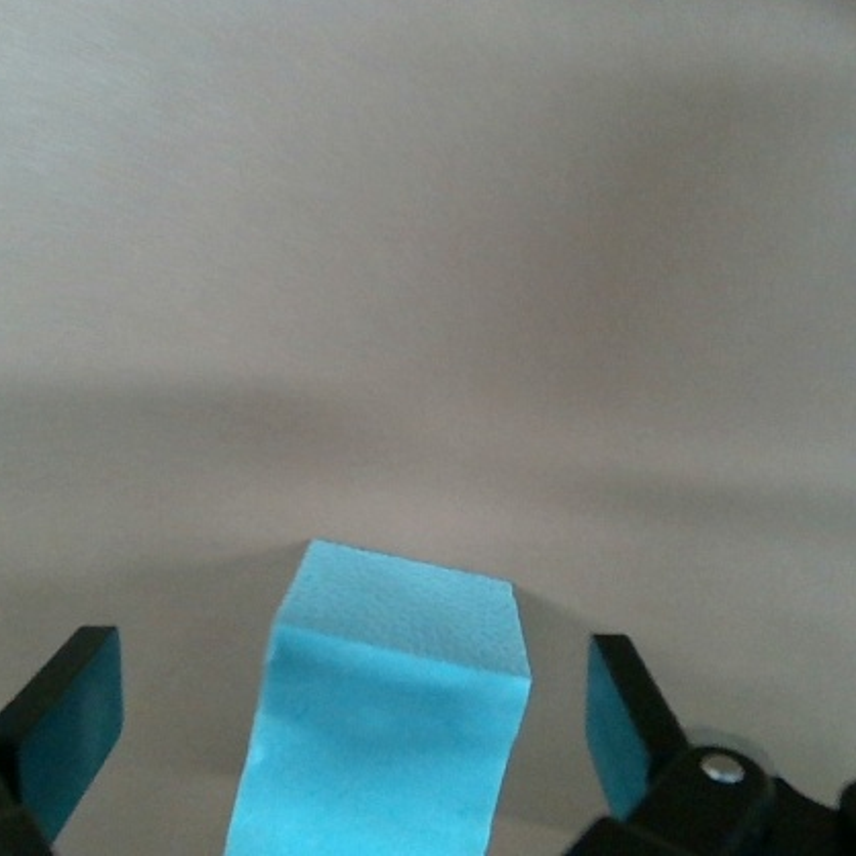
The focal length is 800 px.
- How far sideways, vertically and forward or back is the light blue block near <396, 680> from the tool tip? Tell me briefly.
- You'd move 8 mm to the right, 4 mm down and 5 mm forward.
